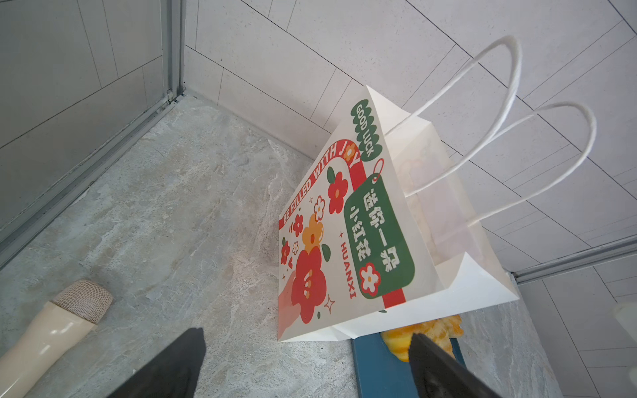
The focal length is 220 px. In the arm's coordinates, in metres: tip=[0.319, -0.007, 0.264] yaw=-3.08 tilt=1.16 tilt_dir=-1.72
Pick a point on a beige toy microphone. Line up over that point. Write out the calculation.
Beige toy microphone: pixel (69, 315)
Going straight down, the gripper lands at: (213, 377)
Error right in the image ~ -0.149 m
Error up in the image ~ 0.041 m
Image right, in the arm's axes = (cos(yaw), sin(yaw)) = (cos(-3.08), sin(-3.08)) = (-0.998, -0.062)
Image up, in the arm's axes = (-sin(yaw), cos(yaw)) = (0.062, -0.998)
Move = error right * image right + error up * image up = -0.149 * (-0.998, -0.062) + 0.041 * (0.062, -0.998) = (0.151, -0.032) m
Goal = tip + move = (0.319, -0.007) + (0.151, -0.032) = (0.470, -0.039) m
Distance to move = sqrt(0.151**2 + (-0.032)**2) = 0.154 m
Lined up already (within 0.02 m)? 0.154 >= 0.02, so no
